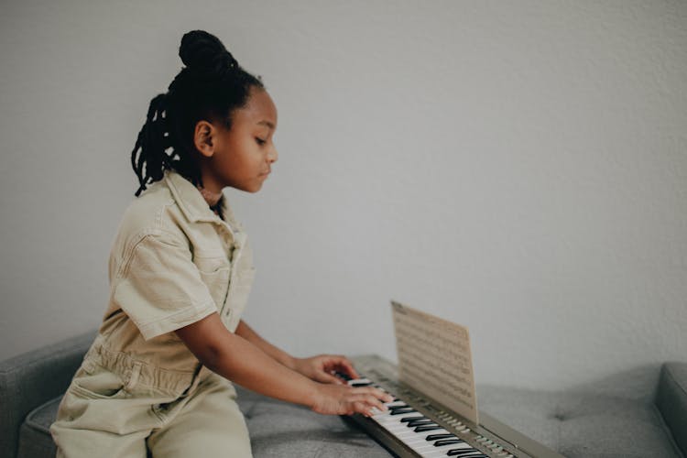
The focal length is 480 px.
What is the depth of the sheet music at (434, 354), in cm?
113.4
